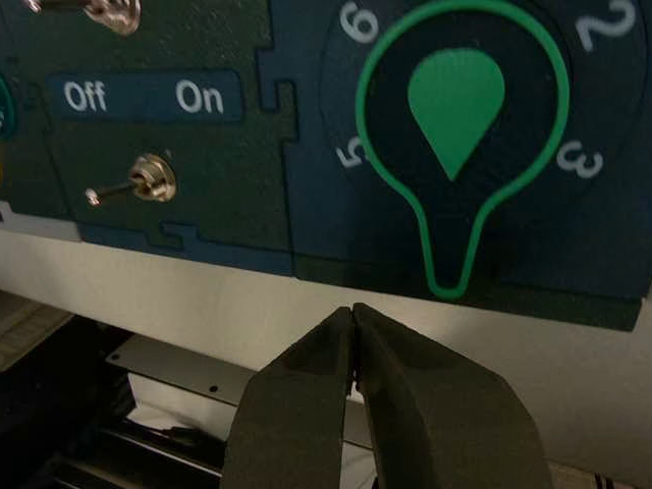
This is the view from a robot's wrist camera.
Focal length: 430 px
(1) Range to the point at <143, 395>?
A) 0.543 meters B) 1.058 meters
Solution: A) 0.543 meters
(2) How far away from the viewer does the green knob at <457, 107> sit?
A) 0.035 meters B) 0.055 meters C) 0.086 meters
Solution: C) 0.086 meters
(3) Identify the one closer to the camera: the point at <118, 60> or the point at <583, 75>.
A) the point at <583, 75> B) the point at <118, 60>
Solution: A) the point at <583, 75>
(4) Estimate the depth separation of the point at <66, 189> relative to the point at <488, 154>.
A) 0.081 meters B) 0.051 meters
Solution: A) 0.081 meters
